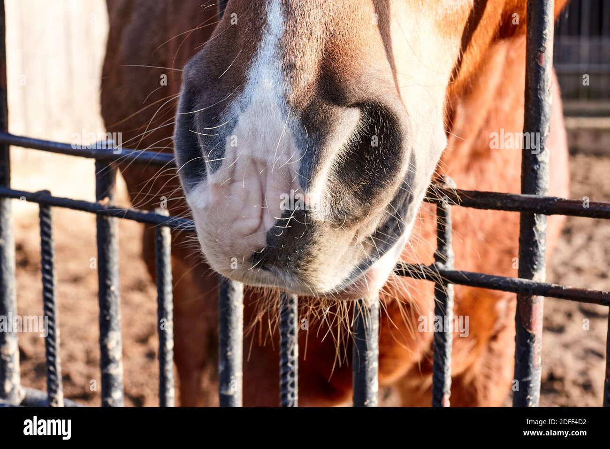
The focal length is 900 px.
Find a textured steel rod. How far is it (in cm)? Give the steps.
Pixel: (108, 290)
Edges: (104, 162), (113, 406)
Span in pixels = sqrt((113 - 104)^2 + (406 - 162)^2) = 244 px
Actual span ≈ 27.0 cm
Depth = focal length * actual span / span in pixels = 900 * 27.0 / 244 = 99.6 cm
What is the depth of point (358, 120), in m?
0.718
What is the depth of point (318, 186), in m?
0.711
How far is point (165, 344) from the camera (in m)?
0.958
